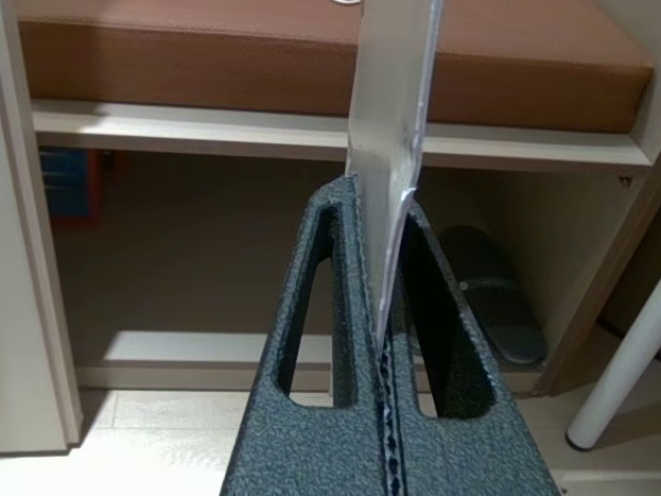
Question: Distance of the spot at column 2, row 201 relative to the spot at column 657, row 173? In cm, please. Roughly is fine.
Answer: ~68 cm

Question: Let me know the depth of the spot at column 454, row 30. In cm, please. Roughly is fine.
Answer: ~74 cm

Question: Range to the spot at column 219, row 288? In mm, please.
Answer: ~1026 mm

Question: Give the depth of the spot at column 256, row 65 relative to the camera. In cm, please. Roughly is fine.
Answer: ~70 cm

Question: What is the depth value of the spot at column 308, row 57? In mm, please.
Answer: ~699 mm

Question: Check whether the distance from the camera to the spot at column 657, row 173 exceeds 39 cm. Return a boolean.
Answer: true

